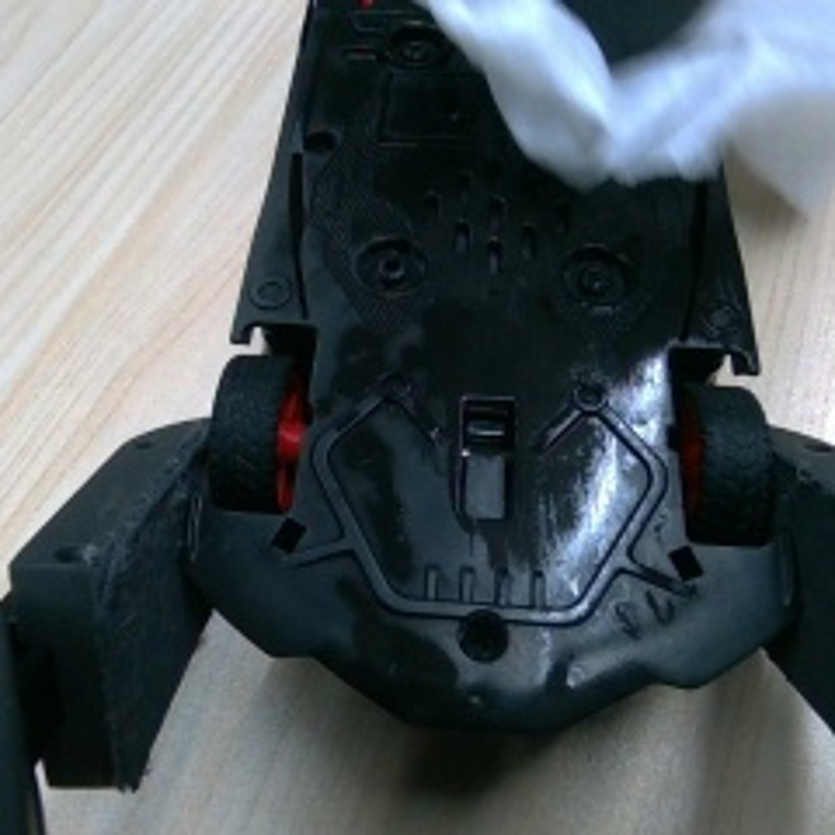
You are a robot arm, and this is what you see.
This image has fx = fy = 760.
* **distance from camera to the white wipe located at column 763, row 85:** 10.3 cm
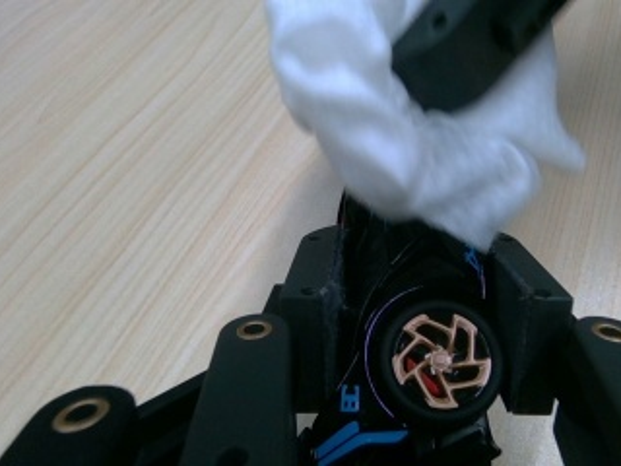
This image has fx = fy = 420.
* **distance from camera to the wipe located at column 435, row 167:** 8.1 cm
